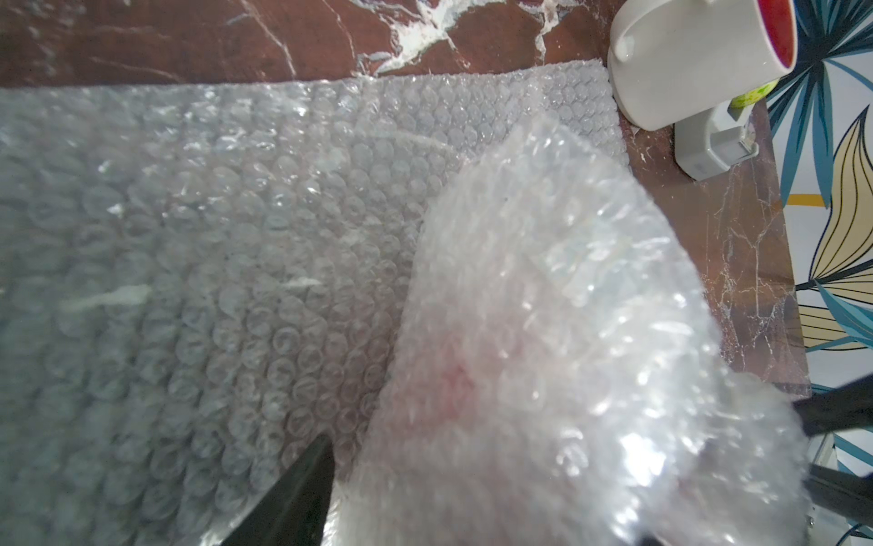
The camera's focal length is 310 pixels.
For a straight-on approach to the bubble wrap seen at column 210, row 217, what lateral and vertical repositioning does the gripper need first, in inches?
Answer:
3.1 inches left, 2.2 inches up.
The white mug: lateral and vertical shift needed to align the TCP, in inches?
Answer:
6.4 inches right, 4.6 inches up.
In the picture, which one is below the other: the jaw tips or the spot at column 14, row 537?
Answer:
The spot at column 14, row 537.
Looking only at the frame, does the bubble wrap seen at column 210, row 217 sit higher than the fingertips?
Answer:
Yes.
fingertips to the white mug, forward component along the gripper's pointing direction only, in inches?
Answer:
6.5 inches.
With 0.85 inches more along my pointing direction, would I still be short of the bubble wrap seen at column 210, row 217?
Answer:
Yes.
